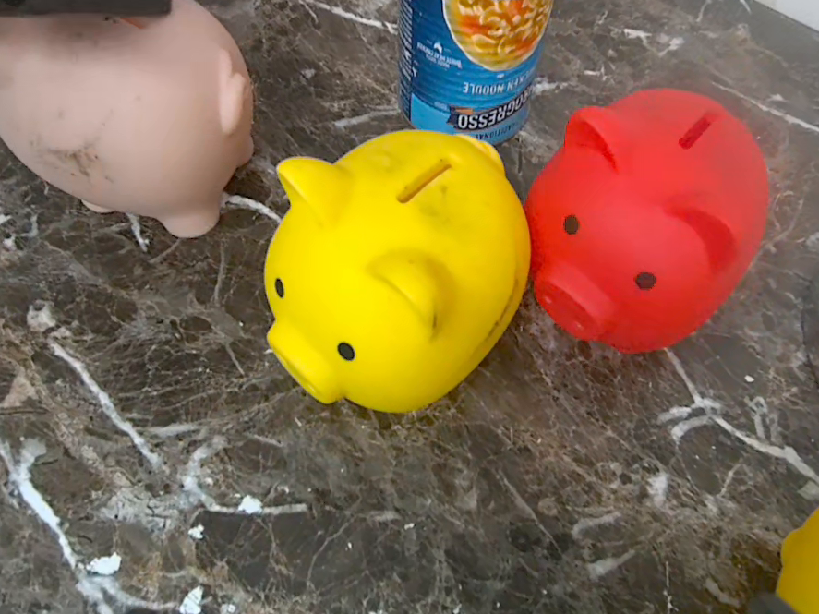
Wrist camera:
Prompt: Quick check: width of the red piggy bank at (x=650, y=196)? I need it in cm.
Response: 8.9

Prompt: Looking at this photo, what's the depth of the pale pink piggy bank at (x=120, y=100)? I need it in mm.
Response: 265

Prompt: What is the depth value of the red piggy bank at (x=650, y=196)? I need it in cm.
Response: 24.3

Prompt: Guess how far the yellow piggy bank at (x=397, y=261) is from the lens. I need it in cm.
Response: 21.8

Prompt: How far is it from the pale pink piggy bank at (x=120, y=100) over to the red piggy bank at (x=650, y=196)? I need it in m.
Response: 0.225

